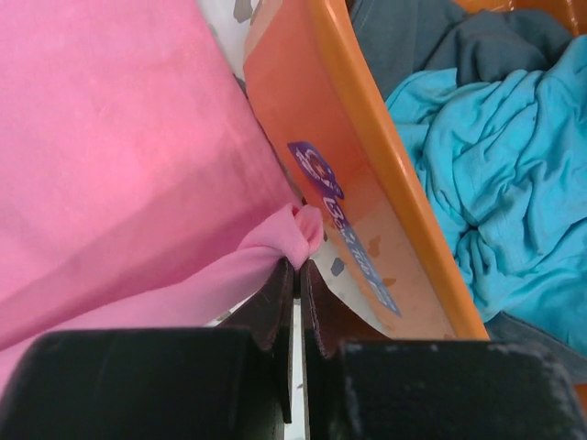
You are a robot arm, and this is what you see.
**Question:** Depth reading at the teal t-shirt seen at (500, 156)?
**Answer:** 25.2cm

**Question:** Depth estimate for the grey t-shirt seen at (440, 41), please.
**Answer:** 25.9cm

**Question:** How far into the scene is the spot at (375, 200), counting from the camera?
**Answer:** 13.3cm

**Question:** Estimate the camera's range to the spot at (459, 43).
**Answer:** 25.5cm

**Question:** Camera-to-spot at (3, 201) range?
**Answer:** 20.6cm

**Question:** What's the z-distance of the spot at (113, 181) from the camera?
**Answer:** 22.6cm

